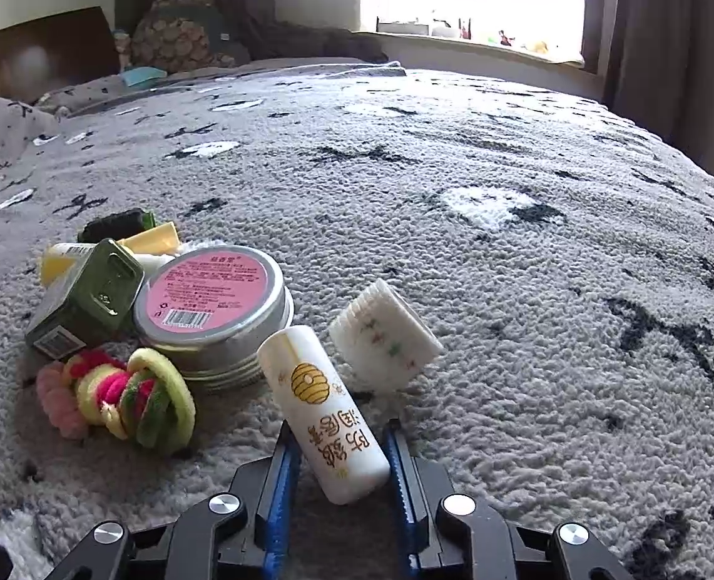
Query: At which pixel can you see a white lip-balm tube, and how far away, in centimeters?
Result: (322, 412), 10 cm
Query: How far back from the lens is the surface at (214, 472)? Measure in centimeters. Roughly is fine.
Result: Maybe 11 cm.
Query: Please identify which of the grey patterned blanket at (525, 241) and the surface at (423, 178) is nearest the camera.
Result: It looks like the grey patterned blanket at (525, 241) is nearer.
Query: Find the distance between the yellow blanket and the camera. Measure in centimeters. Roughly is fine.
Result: I don't see any yellow blanket in this image.
